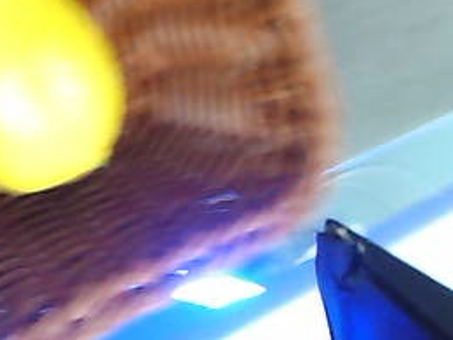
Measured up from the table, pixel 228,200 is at 2 inches.
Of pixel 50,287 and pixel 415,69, pixel 415,69 is lower.
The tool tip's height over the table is 6 inches.
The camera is 10 inches above the table.
